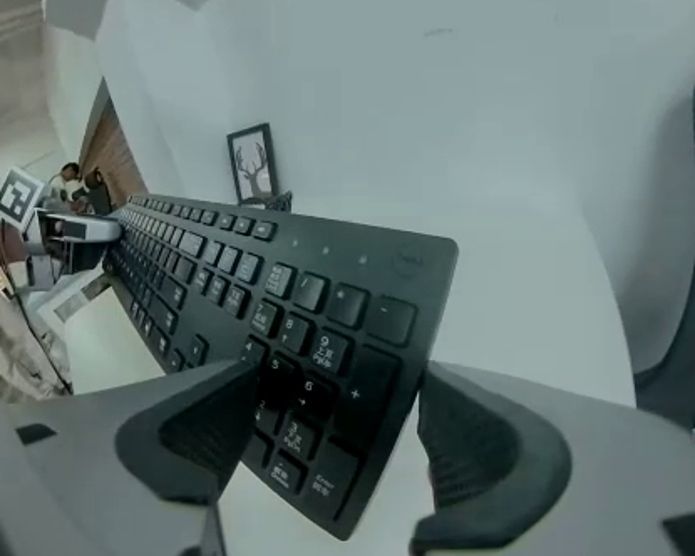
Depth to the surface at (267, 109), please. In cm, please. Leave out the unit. 49.7
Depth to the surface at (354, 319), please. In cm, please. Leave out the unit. 10.5
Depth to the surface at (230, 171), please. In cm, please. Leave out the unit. 63.5
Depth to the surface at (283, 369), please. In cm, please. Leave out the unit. 11.3
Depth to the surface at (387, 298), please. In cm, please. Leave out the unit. 10.3
